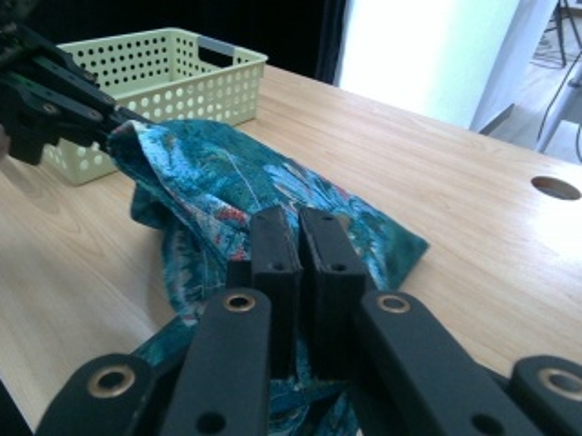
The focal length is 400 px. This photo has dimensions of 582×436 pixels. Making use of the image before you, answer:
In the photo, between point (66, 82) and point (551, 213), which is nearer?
point (66, 82)

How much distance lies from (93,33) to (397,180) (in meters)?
1.149

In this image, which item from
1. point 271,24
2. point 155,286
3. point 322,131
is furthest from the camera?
point 271,24

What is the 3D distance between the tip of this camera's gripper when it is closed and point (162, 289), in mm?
207

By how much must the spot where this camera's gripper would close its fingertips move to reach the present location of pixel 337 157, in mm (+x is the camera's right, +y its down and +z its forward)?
(56, -80, 371)

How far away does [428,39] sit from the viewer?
1.757 metres

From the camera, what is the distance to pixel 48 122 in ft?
0.610

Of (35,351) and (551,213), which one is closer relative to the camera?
(35,351)

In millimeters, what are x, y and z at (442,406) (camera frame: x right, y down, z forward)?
(18, 23, 49)

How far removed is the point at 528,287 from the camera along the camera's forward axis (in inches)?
13.21

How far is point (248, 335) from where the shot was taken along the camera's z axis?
0.201 feet

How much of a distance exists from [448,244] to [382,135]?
0.223 meters

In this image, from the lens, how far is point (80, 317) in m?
0.262

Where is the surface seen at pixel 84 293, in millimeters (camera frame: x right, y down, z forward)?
(-152, 56, 278)

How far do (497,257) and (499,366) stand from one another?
0.394 feet

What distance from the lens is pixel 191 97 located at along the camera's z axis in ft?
1.447

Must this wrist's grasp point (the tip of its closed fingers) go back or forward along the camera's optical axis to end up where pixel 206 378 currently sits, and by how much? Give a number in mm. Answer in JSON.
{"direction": "back", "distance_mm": 60}

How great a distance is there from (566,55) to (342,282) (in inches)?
174.25

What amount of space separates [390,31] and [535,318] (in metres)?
1.810

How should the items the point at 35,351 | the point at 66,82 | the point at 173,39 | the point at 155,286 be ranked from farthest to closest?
the point at 173,39 > the point at 155,286 > the point at 35,351 > the point at 66,82

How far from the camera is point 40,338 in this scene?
245 millimetres

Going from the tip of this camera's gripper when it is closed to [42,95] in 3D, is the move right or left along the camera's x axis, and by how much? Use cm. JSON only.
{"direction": "left", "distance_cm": 12.4}

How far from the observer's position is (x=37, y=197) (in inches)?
14.34

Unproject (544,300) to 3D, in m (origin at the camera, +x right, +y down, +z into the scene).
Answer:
(0.198, 0.065, 0.326)

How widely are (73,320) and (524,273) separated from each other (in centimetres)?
35.8

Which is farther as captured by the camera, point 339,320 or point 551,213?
point 551,213

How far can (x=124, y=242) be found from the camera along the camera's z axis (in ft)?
1.071
